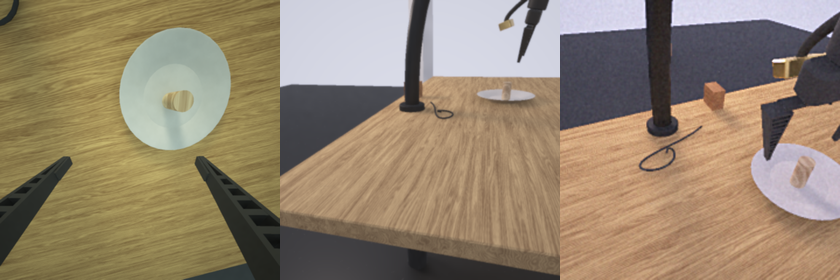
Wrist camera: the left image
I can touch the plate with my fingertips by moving six centimetres to the right, six centimetres up and eighteen centimetres forward.
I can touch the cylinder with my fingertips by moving six centimetres to the right, three centimetres up and eleven centimetres forward.
